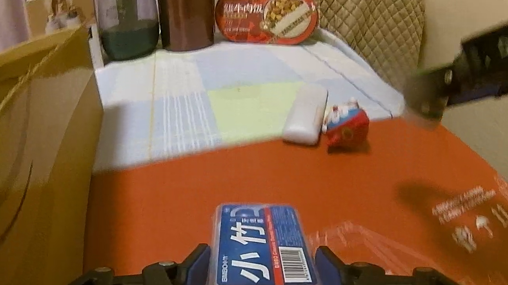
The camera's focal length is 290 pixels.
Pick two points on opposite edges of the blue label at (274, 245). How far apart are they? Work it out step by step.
Real size: about 4.4 cm
Edges: (218, 245), (305, 245)
Size in the image = 305 - 218 = 87 px
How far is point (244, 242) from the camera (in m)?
0.14
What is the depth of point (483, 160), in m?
0.29
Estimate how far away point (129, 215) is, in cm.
22.0
